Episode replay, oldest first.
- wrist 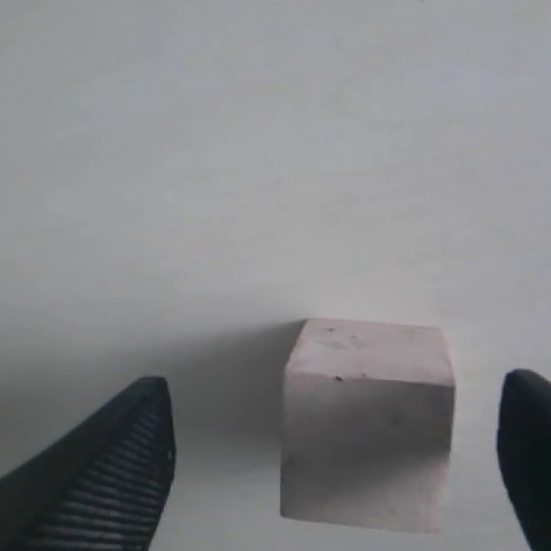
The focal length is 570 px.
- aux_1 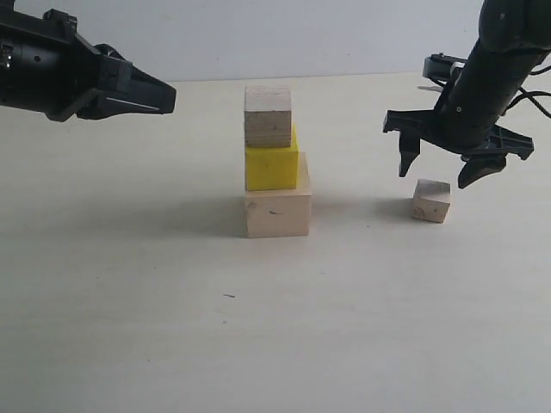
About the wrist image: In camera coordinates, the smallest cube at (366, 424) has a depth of 0.135 m.
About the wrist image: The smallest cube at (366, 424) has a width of 0.040 m.
